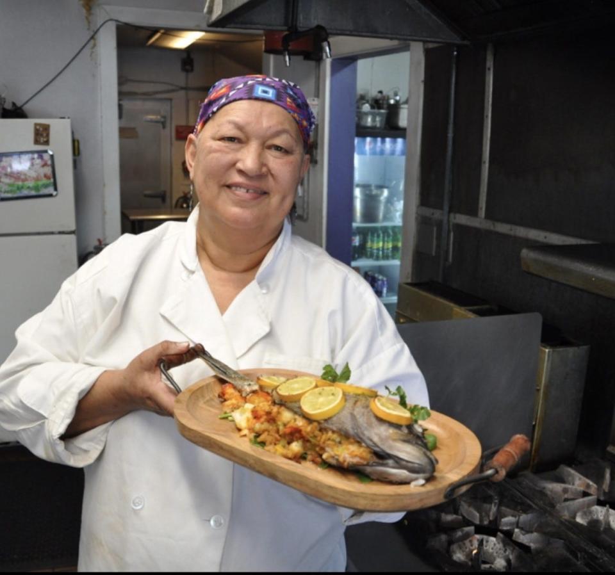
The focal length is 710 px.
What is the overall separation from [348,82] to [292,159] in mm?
3648

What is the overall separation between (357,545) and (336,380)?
0.85 metres

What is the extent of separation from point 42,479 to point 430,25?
3222 mm

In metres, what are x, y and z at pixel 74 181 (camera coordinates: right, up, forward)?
(-1.62, 0.74, 4.94)

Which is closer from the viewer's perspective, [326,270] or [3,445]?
[326,270]

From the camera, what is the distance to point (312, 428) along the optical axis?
1316mm

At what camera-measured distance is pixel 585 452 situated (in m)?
2.72

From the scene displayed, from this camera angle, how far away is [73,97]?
4.84 metres

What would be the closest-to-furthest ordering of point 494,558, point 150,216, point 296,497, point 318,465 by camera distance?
point 318,465 < point 296,497 < point 494,558 < point 150,216

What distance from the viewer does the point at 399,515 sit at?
1.54 meters

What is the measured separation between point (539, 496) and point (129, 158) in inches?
287

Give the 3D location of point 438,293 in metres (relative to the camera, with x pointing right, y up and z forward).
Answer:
(0.59, -0.03, 3.18)

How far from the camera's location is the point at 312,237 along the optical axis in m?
5.23

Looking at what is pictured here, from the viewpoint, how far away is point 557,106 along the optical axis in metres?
2.79

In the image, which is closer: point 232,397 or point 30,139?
point 232,397

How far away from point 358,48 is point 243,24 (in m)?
1.95

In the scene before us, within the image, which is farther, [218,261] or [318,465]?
[218,261]

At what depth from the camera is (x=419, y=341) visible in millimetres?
2416

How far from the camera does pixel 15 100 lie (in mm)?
4715

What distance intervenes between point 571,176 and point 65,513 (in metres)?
2.96

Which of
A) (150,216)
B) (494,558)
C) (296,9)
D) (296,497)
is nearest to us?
(296,497)

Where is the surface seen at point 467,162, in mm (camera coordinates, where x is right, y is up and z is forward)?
(775, 605, 3432)

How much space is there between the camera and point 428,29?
8.99 ft
